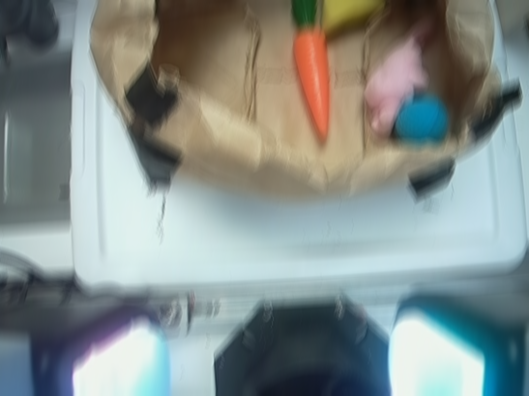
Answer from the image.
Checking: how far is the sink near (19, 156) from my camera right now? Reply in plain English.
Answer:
From the viewpoint of this photo, the sink near (19, 156) is 29.2 centimeters away.
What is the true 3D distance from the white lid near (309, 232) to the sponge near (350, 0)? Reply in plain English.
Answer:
The distance from the white lid near (309, 232) to the sponge near (350, 0) is 20.2 centimeters.
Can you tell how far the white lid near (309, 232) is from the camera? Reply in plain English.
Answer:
In this image, the depth of the white lid near (309, 232) is roughly 27.6 centimeters.
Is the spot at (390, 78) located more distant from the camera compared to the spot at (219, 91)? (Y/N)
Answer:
N
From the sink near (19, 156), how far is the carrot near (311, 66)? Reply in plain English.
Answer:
The straight-line distance between the sink near (19, 156) and the carrot near (311, 66) is 28.4 centimeters.
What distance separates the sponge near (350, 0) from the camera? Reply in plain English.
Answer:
The sponge near (350, 0) appears at a camera distance of 26.7 centimeters.
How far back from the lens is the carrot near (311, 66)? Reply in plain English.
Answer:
In camera coordinates, the carrot near (311, 66) has a depth of 27.0 centimeters.
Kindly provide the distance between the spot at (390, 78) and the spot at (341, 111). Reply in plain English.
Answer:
The straight-line distance between the spot at (390, 78) and the spot at (341, 111) is 5.2 centimeters.
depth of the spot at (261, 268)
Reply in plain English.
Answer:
The picture puts the spot at (261, 268) at a depth of 27.4 centimeters.
